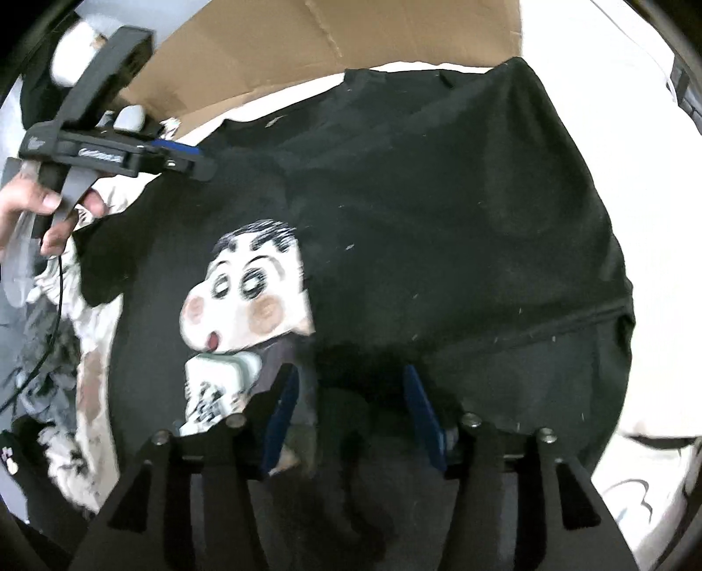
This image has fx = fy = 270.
> For the spot at pixel column 359, row 390 and the spot at pixel column 154, row 309, whose distance to the camera is larger?
a: the spot at pixel column 359, row 390 b: the spot at pixel column 154, row 309
b
> For the spot at pixel column 171, row 357 and the spot at pixel column 340, row 321, which is farther from the camera?
a: the spot at pixel column 340, row 321 b: the spot at pixel column 171, row 357
b
> How far from the camera would you say the spot at pixel column 359, row 428 is?
a: 9 centimeters b: 15 centimeters
b
> farther from camera: the spot at pixel column 266, row 249 or the spot at pixel column 390, row 293?
a: the spot at pixel column 390, row 293 b: the spot at pixel column 266, row 249
b
> How far is the spot at pixel column 340, row 321 to the spot at pixel column 390, row 293? Round it.
4 centimeters
